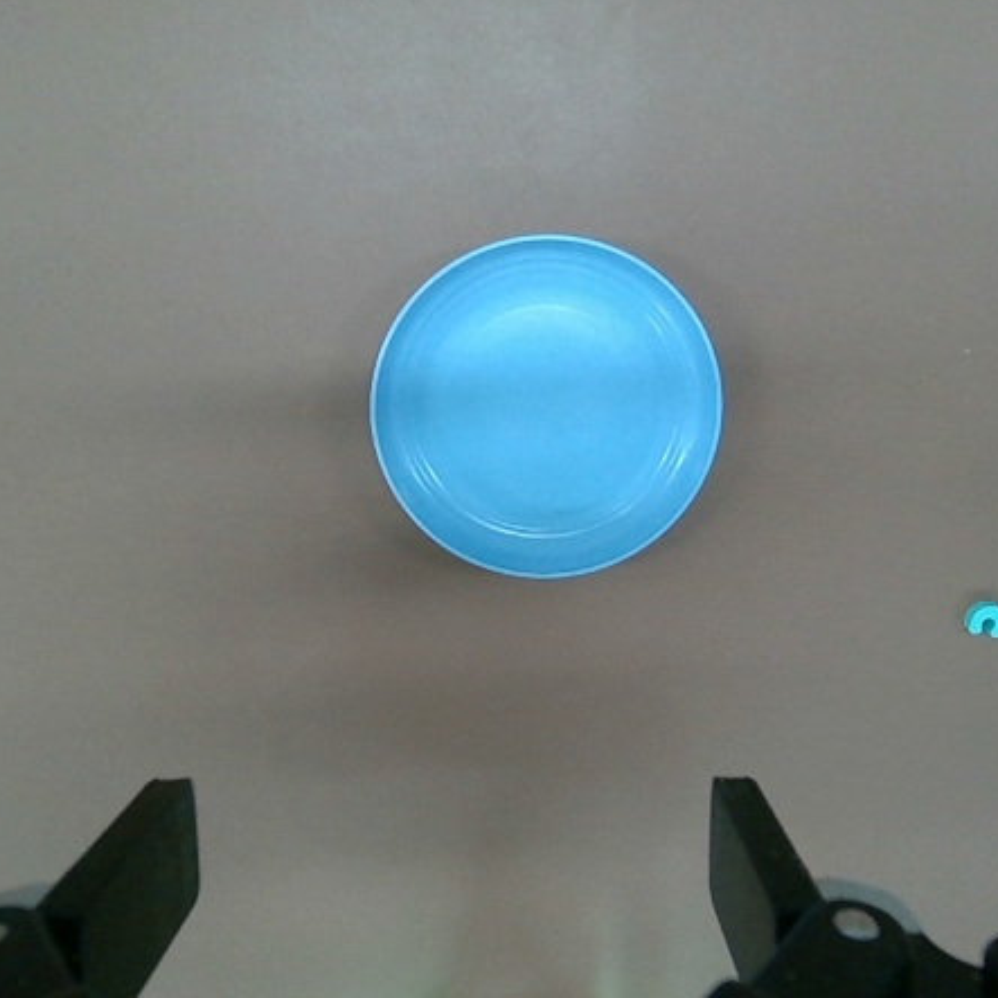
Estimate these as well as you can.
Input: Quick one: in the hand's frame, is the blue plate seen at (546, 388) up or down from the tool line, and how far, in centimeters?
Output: Go 7.7 centimeters up.
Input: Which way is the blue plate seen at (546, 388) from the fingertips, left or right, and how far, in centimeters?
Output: I'd say 3.0 centimeters to the right.
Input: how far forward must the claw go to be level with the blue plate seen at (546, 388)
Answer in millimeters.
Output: About 353 millimeters.
